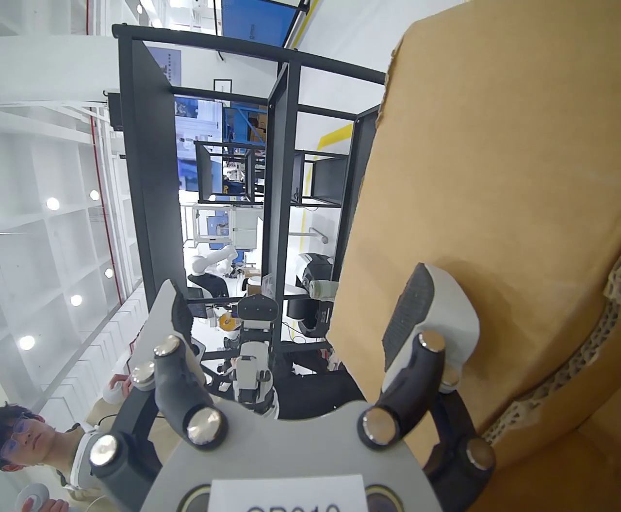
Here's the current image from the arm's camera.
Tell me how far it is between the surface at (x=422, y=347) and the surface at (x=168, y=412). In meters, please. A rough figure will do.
0.07 m.
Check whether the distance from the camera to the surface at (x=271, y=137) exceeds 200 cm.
Nope.
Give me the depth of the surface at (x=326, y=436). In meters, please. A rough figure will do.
0.05 m.
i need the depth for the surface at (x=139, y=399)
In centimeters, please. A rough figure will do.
7 cm.
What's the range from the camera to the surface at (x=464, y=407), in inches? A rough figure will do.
3 in.
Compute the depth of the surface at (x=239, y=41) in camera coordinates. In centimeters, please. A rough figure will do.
46 cm.
